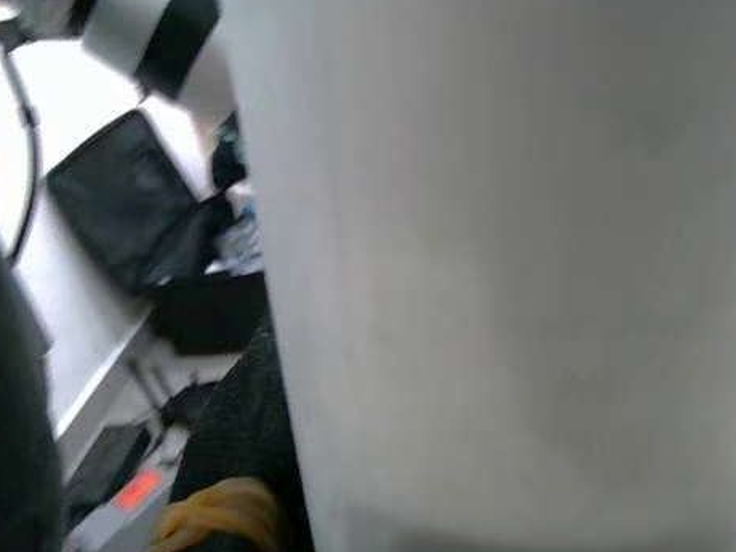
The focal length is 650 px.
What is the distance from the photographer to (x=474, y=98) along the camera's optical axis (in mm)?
39

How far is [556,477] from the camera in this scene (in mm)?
55

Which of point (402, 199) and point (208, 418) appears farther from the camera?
point (208, 418)

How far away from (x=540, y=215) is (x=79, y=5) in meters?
0.220

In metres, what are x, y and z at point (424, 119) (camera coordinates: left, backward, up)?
(-0.004, -0.041, 0.010)

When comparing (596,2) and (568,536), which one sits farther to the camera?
(568,536)

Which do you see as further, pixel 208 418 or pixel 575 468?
pixel 208 418

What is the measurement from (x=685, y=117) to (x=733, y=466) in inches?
1.37

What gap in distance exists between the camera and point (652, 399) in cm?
5.0

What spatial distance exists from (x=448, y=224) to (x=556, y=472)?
2.4 centimetres

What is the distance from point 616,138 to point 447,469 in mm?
32

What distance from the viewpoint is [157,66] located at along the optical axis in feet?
0.739

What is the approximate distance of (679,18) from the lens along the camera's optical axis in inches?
1.38

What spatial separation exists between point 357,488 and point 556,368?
0.98 inches

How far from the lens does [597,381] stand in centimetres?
4.9

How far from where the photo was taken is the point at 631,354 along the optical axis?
0.154 ft

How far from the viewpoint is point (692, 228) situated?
0.042m

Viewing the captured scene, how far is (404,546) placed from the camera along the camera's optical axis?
0.064 meters

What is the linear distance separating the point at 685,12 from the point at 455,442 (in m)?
0.037

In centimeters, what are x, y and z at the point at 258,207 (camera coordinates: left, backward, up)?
(1.0, -5.9, 0.6)

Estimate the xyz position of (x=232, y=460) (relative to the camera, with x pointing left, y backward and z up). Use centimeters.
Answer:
(1.4, -7.2, -1.9)
